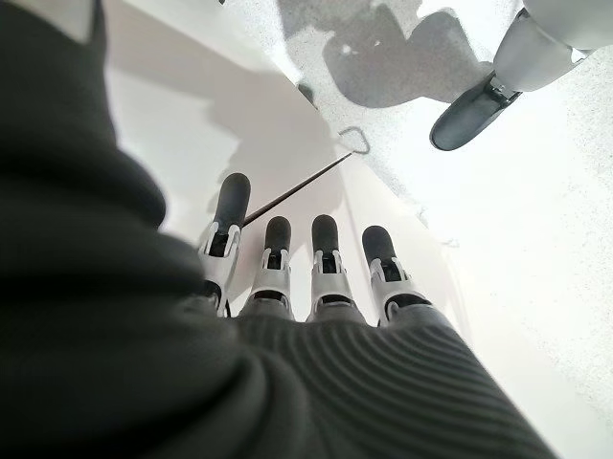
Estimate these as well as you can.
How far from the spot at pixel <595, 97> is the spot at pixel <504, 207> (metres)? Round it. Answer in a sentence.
The estimated distance from the spot at pixel <595, 97> to the spot at pixel <504, 207> is 0.19 m.
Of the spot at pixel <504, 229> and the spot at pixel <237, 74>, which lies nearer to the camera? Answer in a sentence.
Checking the spot at pixel <504, 229> against the spot at pixel <237, 74>, the one with less depth is the spot at pixel <237, 74>.
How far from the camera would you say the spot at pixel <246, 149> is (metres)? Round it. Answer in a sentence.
In this image, the depth of the spot at pixel <246, 149> is roughly 0.22 m.
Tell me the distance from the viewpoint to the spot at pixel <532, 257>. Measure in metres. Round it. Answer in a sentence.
Measured from the camera, the spot at pixel <532, 257> is 0.48 m away.
